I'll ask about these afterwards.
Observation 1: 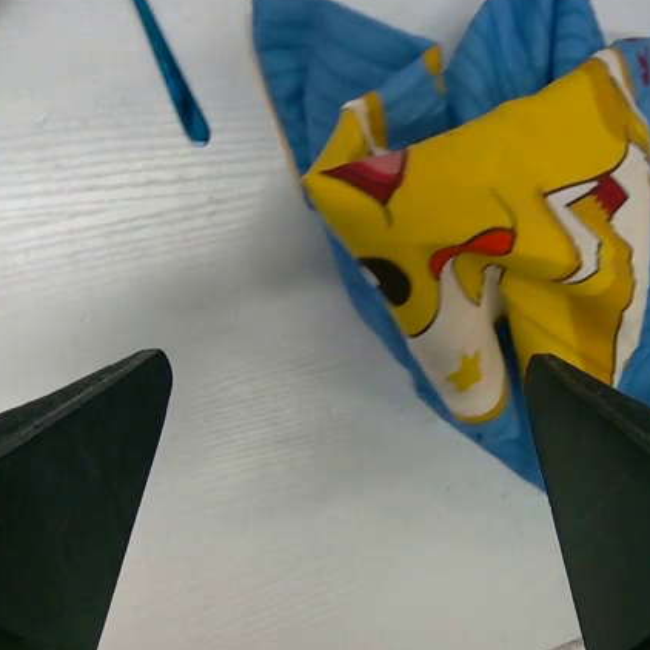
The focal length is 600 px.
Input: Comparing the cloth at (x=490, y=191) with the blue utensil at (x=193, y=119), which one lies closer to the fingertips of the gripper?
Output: The cloth
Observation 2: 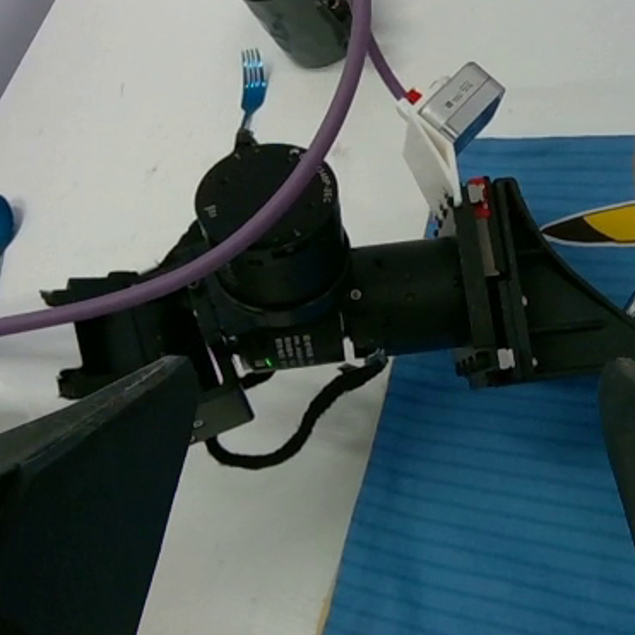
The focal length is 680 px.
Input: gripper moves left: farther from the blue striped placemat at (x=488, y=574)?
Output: Yes
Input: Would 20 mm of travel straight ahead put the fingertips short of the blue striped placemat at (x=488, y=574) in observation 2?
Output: Yes
